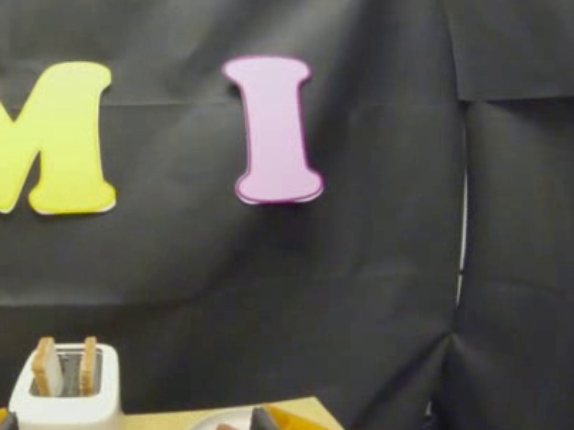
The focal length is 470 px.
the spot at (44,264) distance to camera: 70.6 cm
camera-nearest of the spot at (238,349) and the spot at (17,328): the spot at (17,328)
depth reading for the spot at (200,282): 80.3 cm
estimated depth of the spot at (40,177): 71.3 cm
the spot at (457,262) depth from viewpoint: 101.0 cm
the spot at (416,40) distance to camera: 99.1 cm
